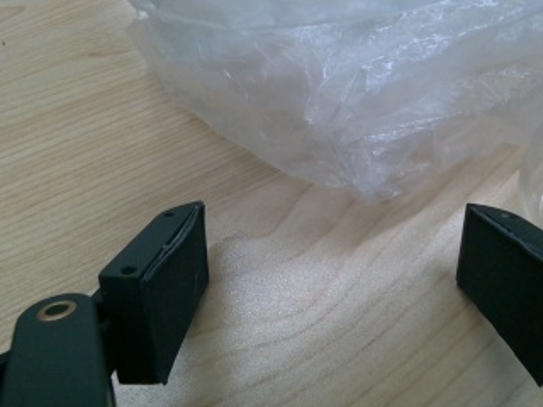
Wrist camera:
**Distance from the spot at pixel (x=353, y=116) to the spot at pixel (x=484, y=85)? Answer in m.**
0.043 m

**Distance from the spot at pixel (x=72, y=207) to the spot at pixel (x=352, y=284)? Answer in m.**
0.092 m

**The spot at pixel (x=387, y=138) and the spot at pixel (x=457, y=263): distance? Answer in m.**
0.043 m

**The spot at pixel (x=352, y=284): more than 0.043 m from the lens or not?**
yes

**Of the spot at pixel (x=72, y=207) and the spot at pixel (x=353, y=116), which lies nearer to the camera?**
the spot at pixel (x=353, y=116)

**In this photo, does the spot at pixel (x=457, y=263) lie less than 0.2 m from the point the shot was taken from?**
yes

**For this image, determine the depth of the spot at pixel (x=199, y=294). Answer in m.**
0.100 m

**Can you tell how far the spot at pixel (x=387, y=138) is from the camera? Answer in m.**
0.102 m

